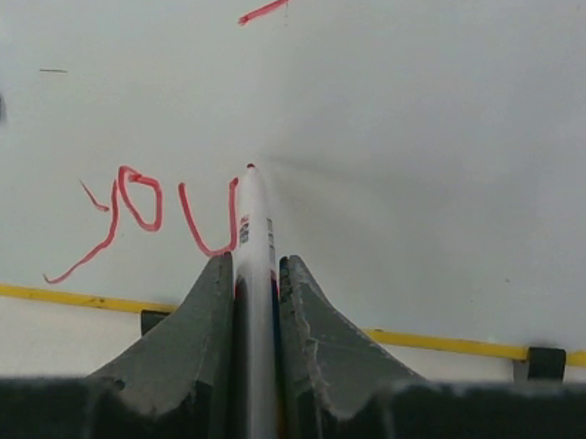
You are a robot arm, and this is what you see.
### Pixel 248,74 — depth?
Pixel 248,74 sits about 21.8cm away.

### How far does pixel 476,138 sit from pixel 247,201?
It's about 8.5cm.

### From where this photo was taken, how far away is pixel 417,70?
Roughly 20.8cm.

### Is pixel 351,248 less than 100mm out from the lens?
No.

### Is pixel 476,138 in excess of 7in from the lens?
Yes.

